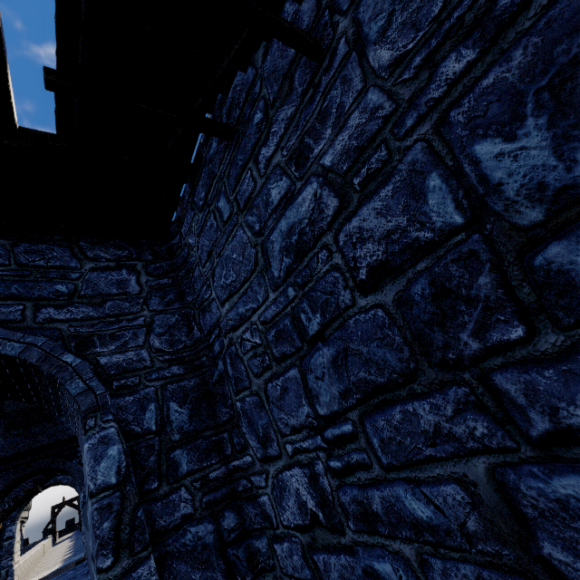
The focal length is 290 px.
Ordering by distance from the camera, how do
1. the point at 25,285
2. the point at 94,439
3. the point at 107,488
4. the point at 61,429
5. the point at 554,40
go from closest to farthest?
1. the point at 554,40
2. the point at 107,488
3. the point at 94,439
4. the point at 25,285
5. the point at 61,429

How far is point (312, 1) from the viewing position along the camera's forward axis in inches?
92.0

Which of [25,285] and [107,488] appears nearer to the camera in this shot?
[107,488]

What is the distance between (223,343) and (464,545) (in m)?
3.14

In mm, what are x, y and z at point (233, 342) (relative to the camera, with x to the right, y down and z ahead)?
(-742, 683, 3799)

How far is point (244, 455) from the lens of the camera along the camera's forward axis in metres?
3.75

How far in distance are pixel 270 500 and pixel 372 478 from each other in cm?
174

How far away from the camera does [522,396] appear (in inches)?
55.6

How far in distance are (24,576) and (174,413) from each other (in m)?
24.2

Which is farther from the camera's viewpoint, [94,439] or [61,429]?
[61,429]

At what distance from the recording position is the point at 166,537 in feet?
10.9

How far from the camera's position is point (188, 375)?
4371mm

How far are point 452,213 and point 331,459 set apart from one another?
214 centimetres

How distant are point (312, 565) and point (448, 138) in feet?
12.3

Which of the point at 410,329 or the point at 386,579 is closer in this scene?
the point at 410,329

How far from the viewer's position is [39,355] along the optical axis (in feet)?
11.6

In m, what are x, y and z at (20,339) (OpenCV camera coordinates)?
(-3.29, 0.60, 3.54)

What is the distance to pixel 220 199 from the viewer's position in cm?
384

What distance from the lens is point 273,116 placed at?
283 centimetres

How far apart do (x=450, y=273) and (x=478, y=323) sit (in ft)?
1.00

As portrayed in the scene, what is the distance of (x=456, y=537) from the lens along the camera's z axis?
170 cm

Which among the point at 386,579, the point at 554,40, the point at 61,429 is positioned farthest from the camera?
the point at 61,429

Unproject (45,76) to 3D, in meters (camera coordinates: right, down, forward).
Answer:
(-2.01, -1.76, 2.39)
